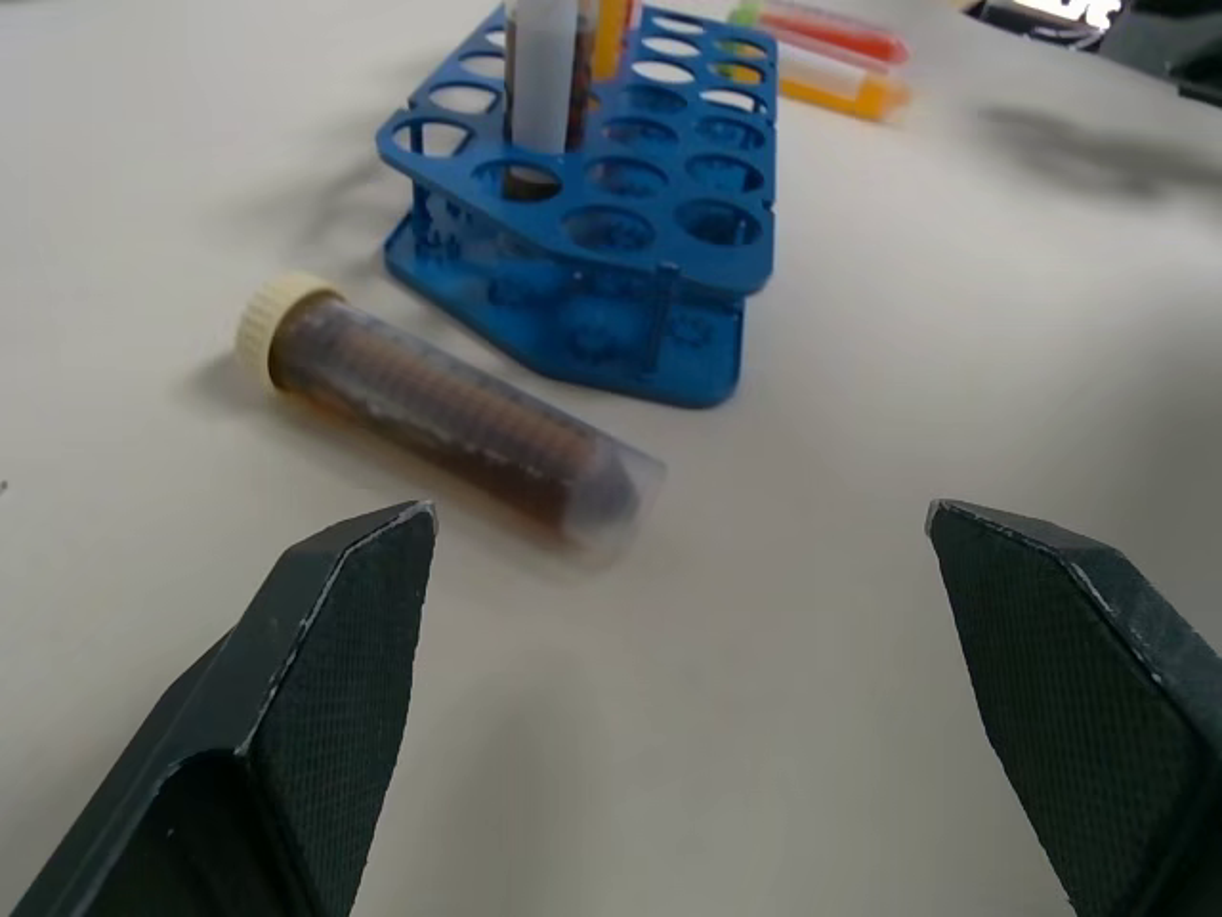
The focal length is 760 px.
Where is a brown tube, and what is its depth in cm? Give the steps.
Position in the image: (447, 402)
Opposite edges: (245, 311), (634, 520)
Span in the image = √((634 − 245)² + (520 − 311)²) = 442 px
True span ≈ 11.8 cm
Depth = focal length × true span ÷ span in the image = 760 × 11.8 ÷ 442 = 20.3 cm
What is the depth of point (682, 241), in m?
0.22
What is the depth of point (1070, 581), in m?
0.07
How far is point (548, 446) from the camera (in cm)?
18.8
